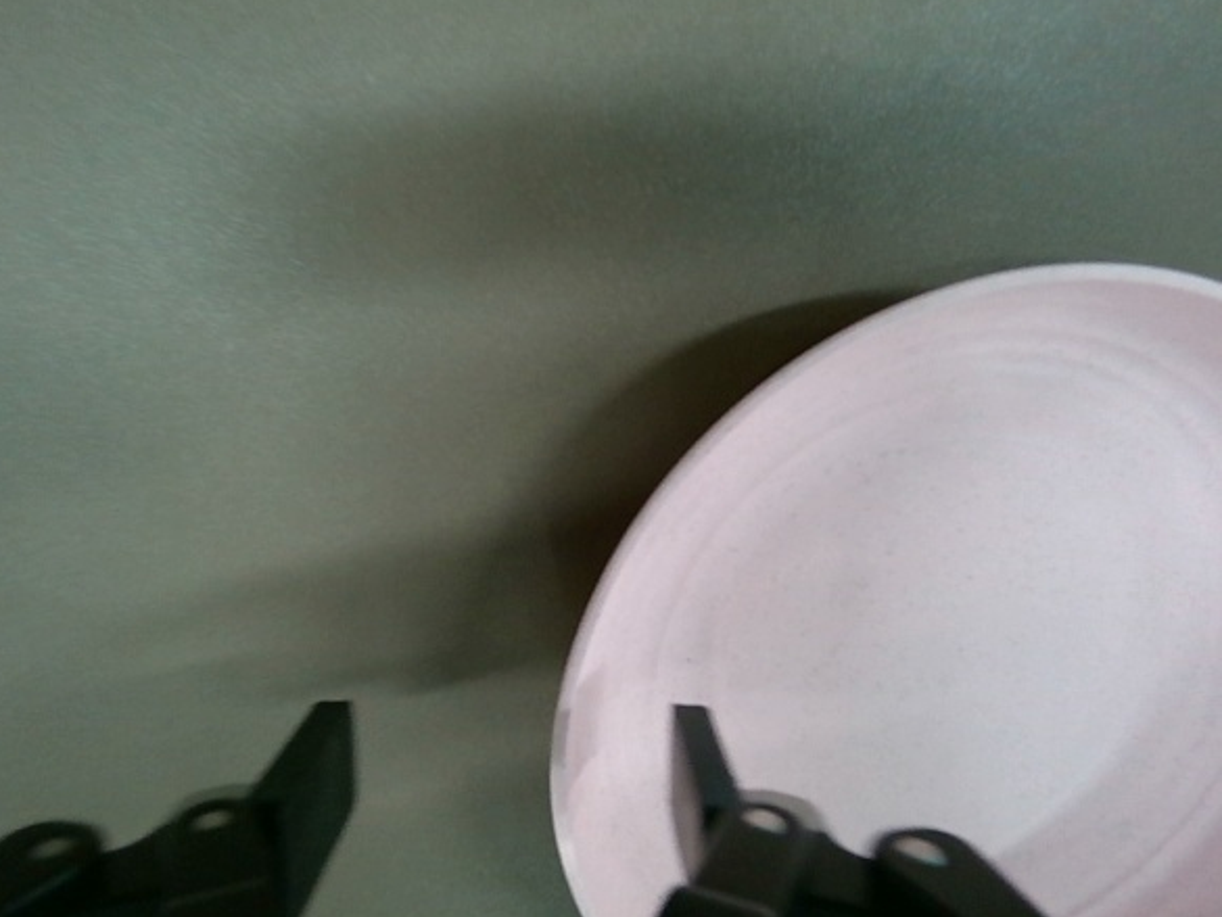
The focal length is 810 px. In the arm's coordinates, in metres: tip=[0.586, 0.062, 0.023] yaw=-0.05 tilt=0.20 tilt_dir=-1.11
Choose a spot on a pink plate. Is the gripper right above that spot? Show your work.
Pink plate: pixel (926, 573)
Spot straight below the gripper: (504, 699)
Gap right in the image ~ 0.100 m
Gap up in the image ~ 0.027 m
Image right, in the arm's axes = (cos(yaw), sin(yaw)) = (cos(-0.05), sin(-0.05)) = (0.999, -0.050)
Image up, in the arm's axes = (-sin(yaw), cos(yaw)) = (0.050, 0.999)
Move = gap right * image right + gap up * image up = 0.100 * (0.999, -0.050) + 0.027 * (0.050, 0.999) = (0.101, 0.022) m
Goal = tip + move = (0.586, 0.062) + (0.101, 0.022) = (0.687, 0.084) m
Distance to move = sqrt(0.101**2 + 0.022**2) = 0.103 m
Lined up (within 0.02 m)? 0.103 >= 0.02, so no
